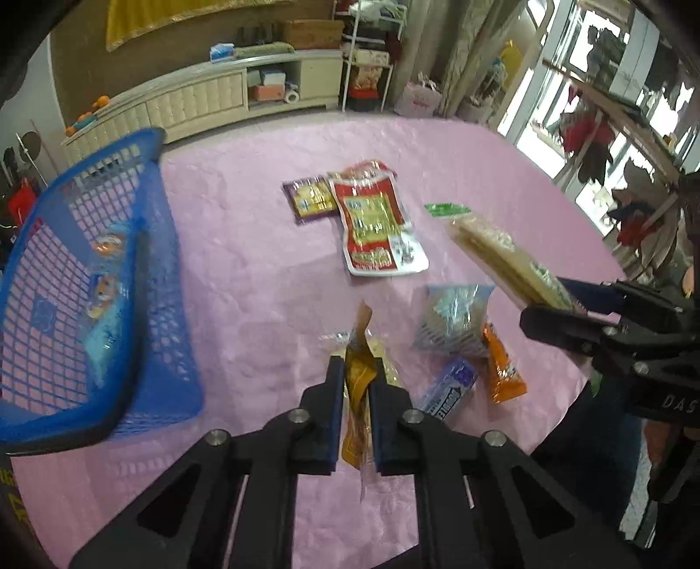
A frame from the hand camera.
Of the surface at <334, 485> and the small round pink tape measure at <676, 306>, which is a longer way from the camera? not in view
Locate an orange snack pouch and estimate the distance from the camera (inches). <357, 394>, 3.9 inches
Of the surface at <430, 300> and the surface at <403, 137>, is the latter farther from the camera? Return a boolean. true
